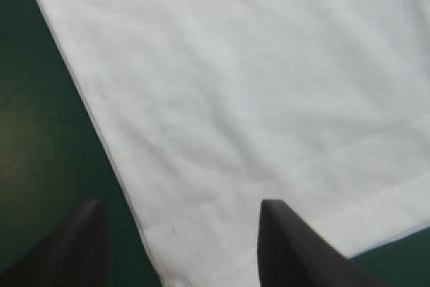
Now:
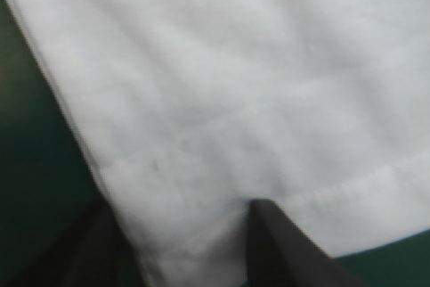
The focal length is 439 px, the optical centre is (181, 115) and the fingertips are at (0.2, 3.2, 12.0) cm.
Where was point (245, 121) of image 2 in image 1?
[220, 205]
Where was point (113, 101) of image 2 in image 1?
[152, 194]
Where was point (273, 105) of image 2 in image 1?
[235, 196]
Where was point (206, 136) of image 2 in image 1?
[200, 213]
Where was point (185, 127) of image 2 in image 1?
[189, 208]
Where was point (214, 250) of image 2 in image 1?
[206, 282]
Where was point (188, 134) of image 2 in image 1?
[191, 212]
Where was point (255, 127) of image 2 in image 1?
[226, 207]
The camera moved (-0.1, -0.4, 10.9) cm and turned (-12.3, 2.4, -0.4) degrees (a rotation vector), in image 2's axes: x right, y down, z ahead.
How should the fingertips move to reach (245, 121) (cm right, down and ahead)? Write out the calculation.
Same point in image 1: (220, 205)
Lens distortion: too large to triangulate
Depth ≈ 10.9 cm
Right of the camera = (x - centre x) × depth / focal length = (245 - 181) × 10.9 / 439 = 1.6 cm
Down from the camera = (y - centre y) × depth / focal length = (121 - 115) × 10.9 / 439 = 0.1 cm
Offset = (right, down, depth) - fingertips = (1.6, 0.1, 10.9) - (0.2, 3.2, 12.0) = (1.4, -3.1, -1.1) cm
Between the fingers? no
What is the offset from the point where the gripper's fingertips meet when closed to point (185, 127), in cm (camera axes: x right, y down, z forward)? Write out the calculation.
Same point in image 1: (189, 208)
Lens distortion: too large to triangulate
Depth ≈ 10.9 cm
Right of the camera = (x - centre x) × depth / focal length = (185 - 181) × 10.9 / 439 = 0.1 cm
Down from the camera = (y - centre y) × depth / focal length = (127 - 115) × 10.9 / 439 = 0.3 cm
Offset = (right, down, depth) - fingertips = (0.1, 0.3, 10.9) - (0.2, 3.2, 12.0) = (-0.1, -2.9, -1.1) cm
Between the fingers? no
